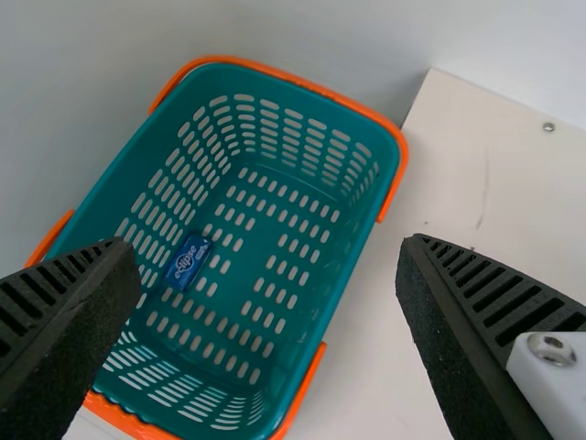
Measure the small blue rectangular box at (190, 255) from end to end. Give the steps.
Real size: about 7.9 cm
Opposite edges: (171, 286), (202, 237)
Apparent size = sqrt((202 - 171)^2 + (286 - 237)^2) = 58 px
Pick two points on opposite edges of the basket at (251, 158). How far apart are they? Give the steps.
Real size: about 25.1 cm
Opposite edges: (86, 198), (335, 309)
Apparent size = sqrt((335 - 86)^2 + (309 - 198)^2) = 273 px
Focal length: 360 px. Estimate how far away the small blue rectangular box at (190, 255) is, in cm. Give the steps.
Depth = focal length * real size / apparent size = 360 * 7.9 / 58 = 49.0 cm
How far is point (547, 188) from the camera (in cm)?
42.9
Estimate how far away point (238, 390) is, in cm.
44.7
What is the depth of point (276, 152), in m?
0.543
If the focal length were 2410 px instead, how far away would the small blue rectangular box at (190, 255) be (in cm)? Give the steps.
Depth = focal length * real size / apparent size = 2410 * 7.9 / 58 = 328.3 cm
